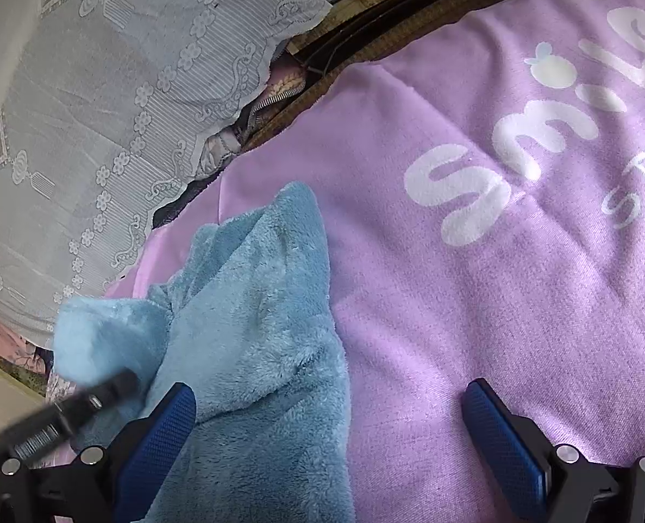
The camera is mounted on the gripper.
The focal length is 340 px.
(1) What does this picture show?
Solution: A gripper with two dark blue pads is positioned over a purple cloth with white printing, with a fluffy light-blue fabric item lying on it and a pale lace-patterned cloth behind.
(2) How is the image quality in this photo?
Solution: The photo is a little soft and grainy, but the main items are clear enough to make out.
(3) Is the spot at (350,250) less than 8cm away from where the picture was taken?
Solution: No.
